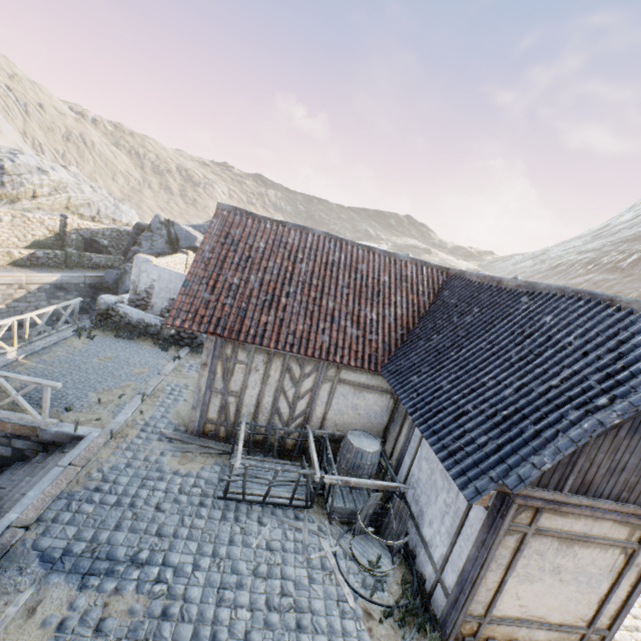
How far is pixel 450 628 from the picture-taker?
515cm

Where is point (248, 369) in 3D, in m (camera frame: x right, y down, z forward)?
(-1.80, 1.22, 8.05)

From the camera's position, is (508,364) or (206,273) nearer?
(508,364)

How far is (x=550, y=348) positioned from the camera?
17.9 feet

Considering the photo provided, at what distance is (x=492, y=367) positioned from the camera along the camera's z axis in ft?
19.3

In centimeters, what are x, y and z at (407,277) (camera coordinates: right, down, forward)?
(276, -136, 1020)

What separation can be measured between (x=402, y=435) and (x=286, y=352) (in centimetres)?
364

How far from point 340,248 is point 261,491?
7029mm

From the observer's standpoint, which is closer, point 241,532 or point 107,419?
point 241,532

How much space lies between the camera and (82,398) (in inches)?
345

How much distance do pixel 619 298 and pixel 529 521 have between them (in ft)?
12.6

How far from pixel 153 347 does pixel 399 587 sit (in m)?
11.5

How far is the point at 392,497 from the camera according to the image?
7309 millimetres

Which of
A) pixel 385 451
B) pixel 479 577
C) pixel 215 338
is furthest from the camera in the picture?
pixel 385 451

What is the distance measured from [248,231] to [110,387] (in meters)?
6.22

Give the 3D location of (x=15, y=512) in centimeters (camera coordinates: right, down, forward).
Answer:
(-514, 324, 541)

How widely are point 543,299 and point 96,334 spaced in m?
14.9

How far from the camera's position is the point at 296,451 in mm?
8750

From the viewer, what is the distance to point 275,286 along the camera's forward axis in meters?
8.74

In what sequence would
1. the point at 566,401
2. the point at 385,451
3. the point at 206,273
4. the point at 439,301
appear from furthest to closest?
1. the point at 439,301
2. the point at 385,451
3. the point at 206,273
4. the point at 566,401

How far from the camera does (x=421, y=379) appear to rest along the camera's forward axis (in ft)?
22.6

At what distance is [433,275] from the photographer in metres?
10.5

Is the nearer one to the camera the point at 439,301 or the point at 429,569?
the point at 429,569
